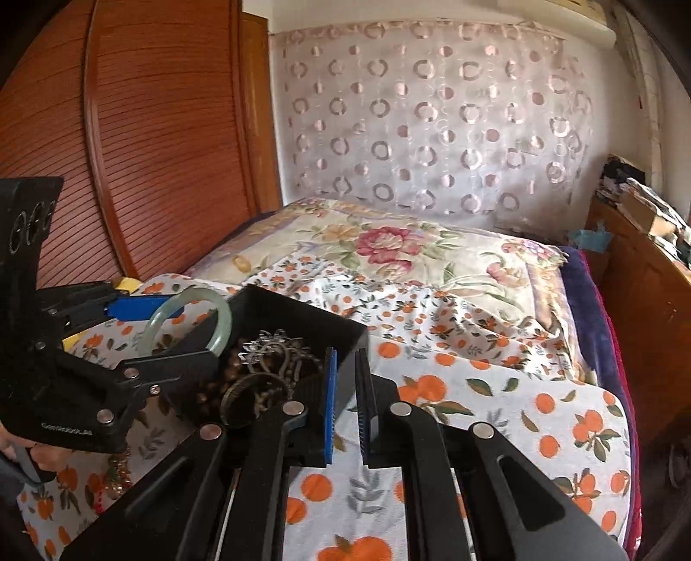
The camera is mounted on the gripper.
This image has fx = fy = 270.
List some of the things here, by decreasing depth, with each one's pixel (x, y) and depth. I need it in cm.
- patterned curtain: [483, 125], 131.1 cm
- floral quilt: [469, 326], 56.6 cm
- black box: [254, 309], 24.2 cm

